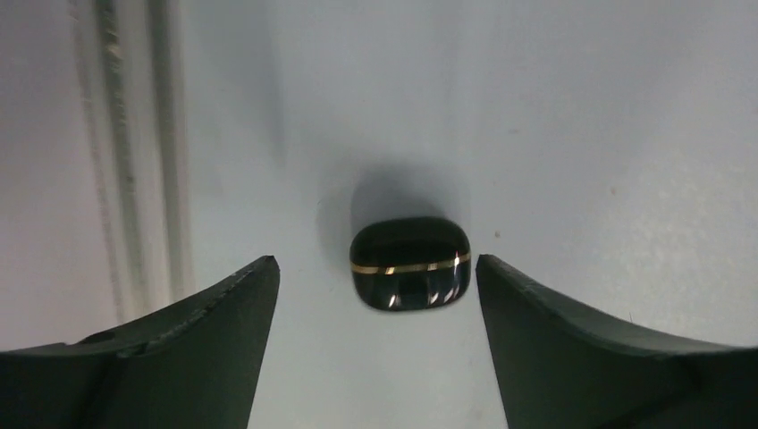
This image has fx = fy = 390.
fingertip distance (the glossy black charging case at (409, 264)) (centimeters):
1.9
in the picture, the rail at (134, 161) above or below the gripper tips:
above
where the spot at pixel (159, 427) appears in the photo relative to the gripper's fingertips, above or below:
below
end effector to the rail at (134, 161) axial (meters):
0.045
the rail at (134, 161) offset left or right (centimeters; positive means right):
-10.7
